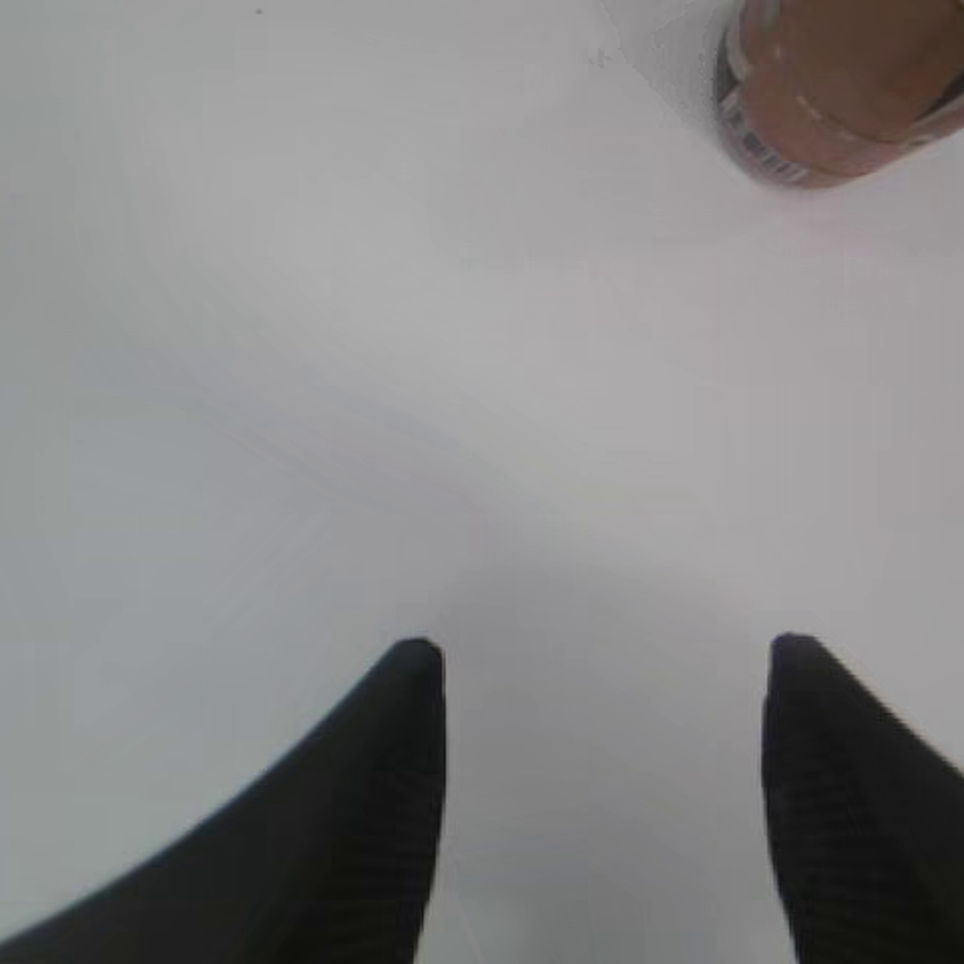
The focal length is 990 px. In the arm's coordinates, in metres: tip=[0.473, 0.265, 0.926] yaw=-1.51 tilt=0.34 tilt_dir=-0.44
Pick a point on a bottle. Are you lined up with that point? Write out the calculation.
Bottle: pixel (836, 89)
Spot straight below the gripper: (503, 527)
Offset right in the image: about 0.064 m
Offset up in the image: about 0.102 m
Image right, in the arm's axes = (cos(yaw), sin(yaw)) = (cos(-1.51), sin(-1.51)) = (0.061, -0.998)
Image up, in the arm's axes = (-sin(yaw), cos(yaw)) = (0.998, 0.061)
Move = offset right * image right + offset up * image up = 0.064 * (0.061, -0.998) + 0.102 * (0.998, 0.061) = (0.106, -0.058) m
Goal = tip + move = (0.473, 0.265) + (0.106, -0.058) = (0.579, 0.207) m
Length of the move = sqrt(0.106^2 + (-0.058)^2) = 0.121 m
Lined up (within 0.02 m)? 0.121 >= 0.02, so no
